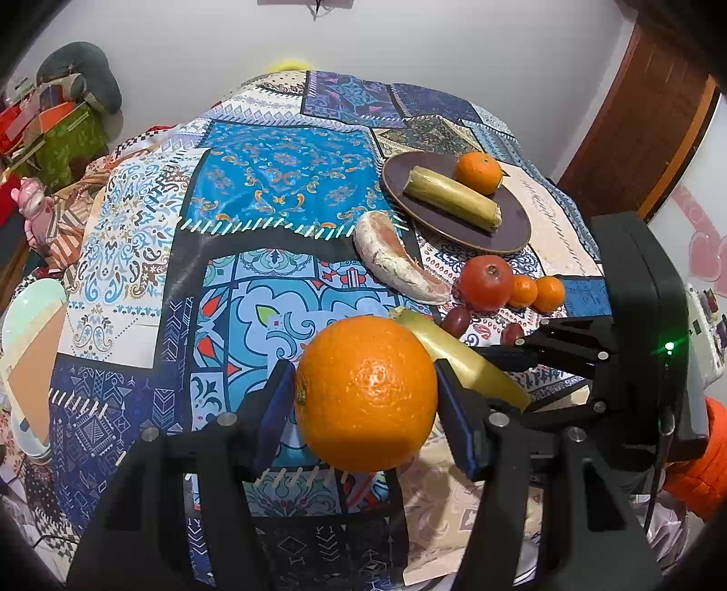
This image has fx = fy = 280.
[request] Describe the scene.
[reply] A black gripper holds a large orange fruit above a surface covered with a patterned patchwork cloth. A dark brown plate with an orange fruit and a yellow-green cylindrical item sits further back, with more fruit-like items nearby. A pale wall, a brown door and some clutter are visible around the edges.
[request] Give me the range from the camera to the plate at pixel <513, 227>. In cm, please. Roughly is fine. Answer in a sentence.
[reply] By my estimate, the plate at pixel <513, 227> is 30 cm from the camera.
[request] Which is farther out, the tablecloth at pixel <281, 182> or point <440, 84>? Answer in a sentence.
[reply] Of the tablecloth at pixel <281, 182> and point <440, 84>, the camera is farther from point <440, 84>.
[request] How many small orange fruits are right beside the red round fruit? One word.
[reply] Two
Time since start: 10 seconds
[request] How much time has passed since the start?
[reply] 10 seconds have passed since the start.
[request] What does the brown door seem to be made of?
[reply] Wood
